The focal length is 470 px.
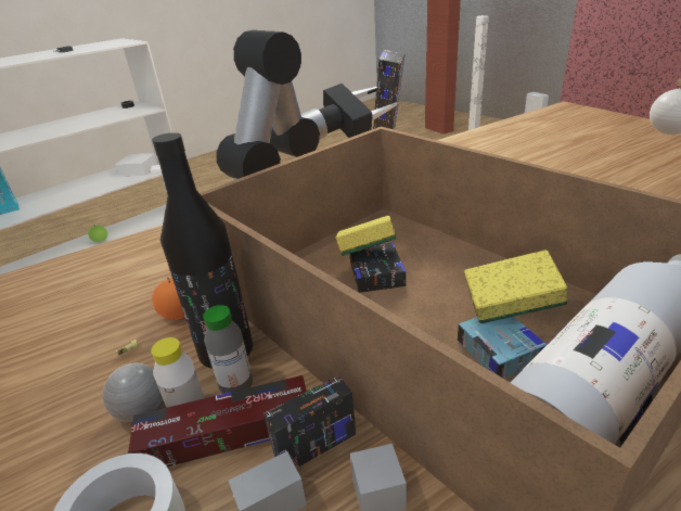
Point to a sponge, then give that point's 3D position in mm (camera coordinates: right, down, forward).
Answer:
(515, 286), at (221, 40, 592)

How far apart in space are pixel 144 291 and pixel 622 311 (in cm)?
68.7

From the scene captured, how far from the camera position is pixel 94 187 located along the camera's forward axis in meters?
1.84

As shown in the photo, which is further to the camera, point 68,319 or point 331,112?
point 331,112

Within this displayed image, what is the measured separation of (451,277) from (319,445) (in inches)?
14.37

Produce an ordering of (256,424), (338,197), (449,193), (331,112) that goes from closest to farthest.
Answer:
(256,424), (449,193), (338,197), (331,112)

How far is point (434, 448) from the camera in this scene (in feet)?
1.47

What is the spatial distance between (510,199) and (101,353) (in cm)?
64.8

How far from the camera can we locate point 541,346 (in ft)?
1.86

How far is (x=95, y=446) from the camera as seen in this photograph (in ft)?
1.75

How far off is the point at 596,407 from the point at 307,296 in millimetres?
292

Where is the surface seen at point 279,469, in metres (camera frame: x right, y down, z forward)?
(-0.058, 0.201, 0.442)

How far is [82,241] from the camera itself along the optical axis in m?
1.98

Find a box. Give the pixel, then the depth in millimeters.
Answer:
(210,423), 500 millimeters

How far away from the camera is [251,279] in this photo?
2.055ft

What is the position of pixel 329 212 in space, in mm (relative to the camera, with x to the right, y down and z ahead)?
(-21, -80, 869)

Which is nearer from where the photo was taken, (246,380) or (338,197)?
(246,380)

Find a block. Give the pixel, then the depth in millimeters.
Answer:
(269, 488), 426 millimeters

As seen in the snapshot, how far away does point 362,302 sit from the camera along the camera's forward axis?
444mm

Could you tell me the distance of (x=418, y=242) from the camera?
84.7 cm
